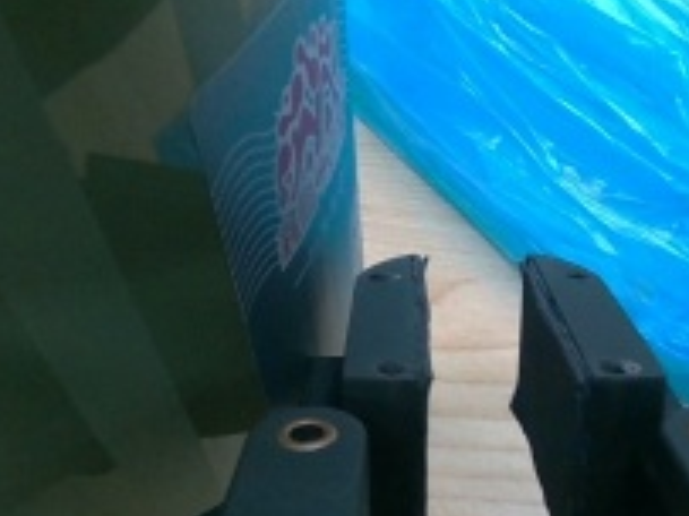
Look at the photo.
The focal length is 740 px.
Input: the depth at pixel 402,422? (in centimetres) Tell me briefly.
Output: Seen from the camera, pixel 402,422 lies at a depth of 7.8 centimetres.
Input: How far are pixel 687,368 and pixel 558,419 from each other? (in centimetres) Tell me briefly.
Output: A string stretched from pixel 687,368 to pixel 558,419 would measure 9.8 centimetres.
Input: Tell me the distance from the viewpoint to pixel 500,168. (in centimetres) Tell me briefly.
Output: From the viewpoint of this photo, pixel 500,168 is 22.0 centimetres away.
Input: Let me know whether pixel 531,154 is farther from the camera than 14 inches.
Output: no
